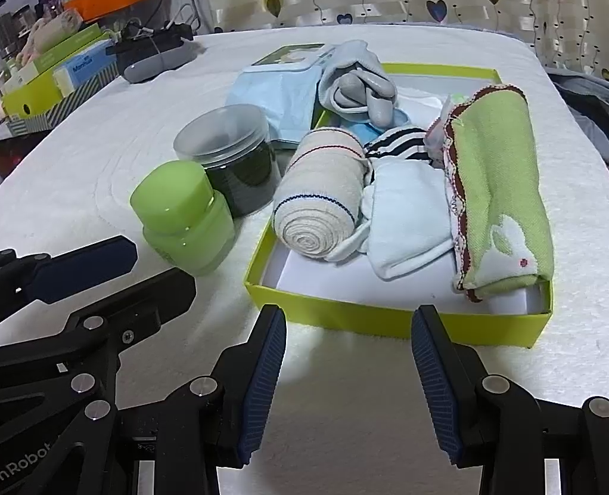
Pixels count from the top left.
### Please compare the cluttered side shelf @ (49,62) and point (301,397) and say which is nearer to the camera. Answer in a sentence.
Of the two, the cluttered side shelf @ (49,62) and point (301,397), the one nearest the camera is point (301,397).

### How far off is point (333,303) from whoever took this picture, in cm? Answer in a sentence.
From where the picture was taken, point (333,303) is about 17.1 cm away.

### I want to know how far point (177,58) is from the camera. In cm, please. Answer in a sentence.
Measured from the camera, point (177,58) is 55.6 cm away.

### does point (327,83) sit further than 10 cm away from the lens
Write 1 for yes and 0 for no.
1

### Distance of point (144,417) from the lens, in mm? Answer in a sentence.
The z-distance from the camera to point (144,417) is 74 mm.

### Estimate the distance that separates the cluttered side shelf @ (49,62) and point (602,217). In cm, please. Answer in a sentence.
Going straight from the cluttered side shelf @ (49,62) to point (602,217) covers 91.3 cm.

